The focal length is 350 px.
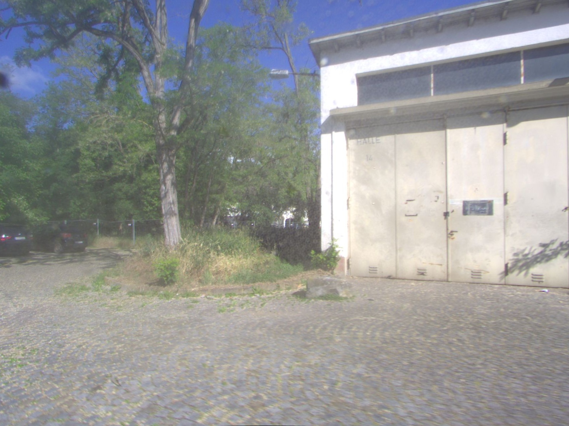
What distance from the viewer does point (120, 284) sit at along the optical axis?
8.34 metres

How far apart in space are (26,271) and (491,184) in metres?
13.9

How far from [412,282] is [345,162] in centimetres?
313

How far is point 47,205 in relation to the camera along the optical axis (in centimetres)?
3775

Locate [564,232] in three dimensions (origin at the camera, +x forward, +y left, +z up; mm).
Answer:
(7269, -5525, -371)

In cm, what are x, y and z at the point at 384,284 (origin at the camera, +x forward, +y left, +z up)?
(776, -218, -152)

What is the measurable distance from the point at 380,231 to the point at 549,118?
3.94 m

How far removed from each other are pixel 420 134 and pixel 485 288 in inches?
138

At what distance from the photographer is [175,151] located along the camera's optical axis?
33.1ft

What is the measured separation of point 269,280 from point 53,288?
5472 mm

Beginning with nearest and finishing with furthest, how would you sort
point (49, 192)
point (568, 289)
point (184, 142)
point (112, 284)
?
point (568, 289), point (112, 284), point (184, 142), point (49, 192)

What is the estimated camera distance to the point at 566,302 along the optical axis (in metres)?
6.23

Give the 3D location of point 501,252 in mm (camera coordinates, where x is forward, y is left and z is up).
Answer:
(7620, -4541, -806)

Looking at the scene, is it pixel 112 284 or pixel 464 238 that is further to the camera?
pixel 112 284

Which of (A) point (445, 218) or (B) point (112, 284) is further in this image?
(B) point (112, 284)

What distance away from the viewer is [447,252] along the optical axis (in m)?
7.95

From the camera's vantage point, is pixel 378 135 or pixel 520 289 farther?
pixel 378 135

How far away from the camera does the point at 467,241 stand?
7821 millimetres

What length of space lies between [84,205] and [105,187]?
335cm

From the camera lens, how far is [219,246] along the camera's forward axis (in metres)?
9.47

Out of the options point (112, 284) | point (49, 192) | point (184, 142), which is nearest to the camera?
point (112, 284)

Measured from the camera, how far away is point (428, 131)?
8.19m

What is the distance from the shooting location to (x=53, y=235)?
63.5 ft
